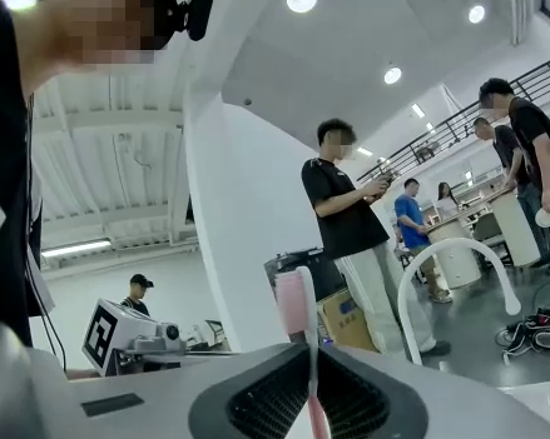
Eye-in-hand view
Question: which one closer to camera, point 285,143 or point 253,410? Reply in plain English.
Answer: It's point 253,410.

Question: i need the depth for point 209,170
Answer in mm. Reply in plain English.
Answer: 1035mm or so.

Question: Roughly how far is point 193,189 from point 253,410 in the actual scene (mm)? Reply in plain English.
Answer: About 1108mm.

Question: In terms of depth, which comes first from the camera: point 402,392 or point 152,247? Reply in plain English.
Answer: It's point 402,392.

